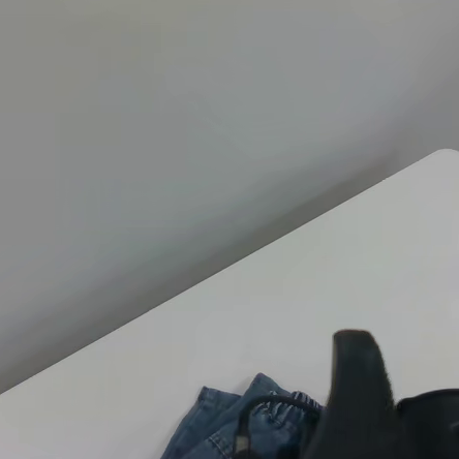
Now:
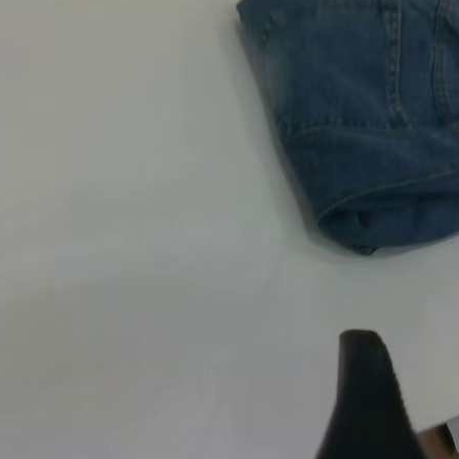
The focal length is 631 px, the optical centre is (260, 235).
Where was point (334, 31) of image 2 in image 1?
out of view
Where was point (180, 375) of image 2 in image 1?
out of view
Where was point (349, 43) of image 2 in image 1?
out of view
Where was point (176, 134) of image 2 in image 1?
out of view
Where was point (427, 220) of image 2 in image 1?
out of view
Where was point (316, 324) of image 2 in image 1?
out of view
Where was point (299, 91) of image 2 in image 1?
out of view
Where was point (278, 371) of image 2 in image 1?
out of view
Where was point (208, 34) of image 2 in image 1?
out of view
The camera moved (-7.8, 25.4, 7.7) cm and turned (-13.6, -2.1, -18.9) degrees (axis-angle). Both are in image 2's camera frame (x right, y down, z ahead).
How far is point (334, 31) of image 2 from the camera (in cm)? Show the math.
Match in image 1: out of view, so can't triangulate
Estimated depth: about 52.8 cm
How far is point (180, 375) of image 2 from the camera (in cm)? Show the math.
Match in image 1: out of view, so can't triangulate
Estimated depth: about 43.8 cm
